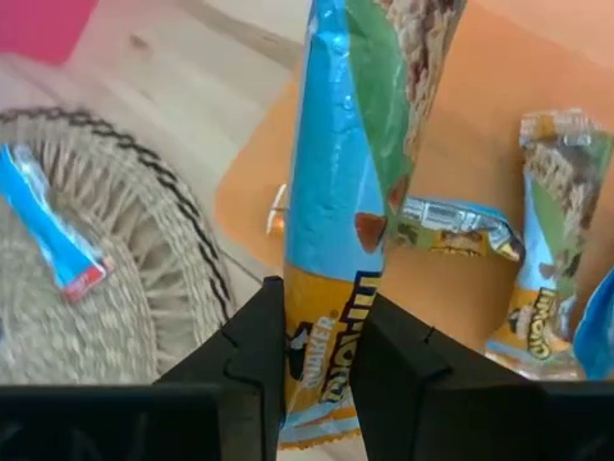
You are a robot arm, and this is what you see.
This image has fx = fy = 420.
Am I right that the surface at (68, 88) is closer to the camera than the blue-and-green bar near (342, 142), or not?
Nope
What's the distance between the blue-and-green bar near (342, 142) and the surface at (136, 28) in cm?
28.6 centimeters
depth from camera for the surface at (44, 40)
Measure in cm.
31.2 centimeters
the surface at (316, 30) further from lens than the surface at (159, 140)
Nope
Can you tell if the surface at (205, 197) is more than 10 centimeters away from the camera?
Yep
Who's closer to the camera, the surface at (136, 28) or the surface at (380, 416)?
The surface at (380, 416)
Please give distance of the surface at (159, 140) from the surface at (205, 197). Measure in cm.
5.5 centimeters
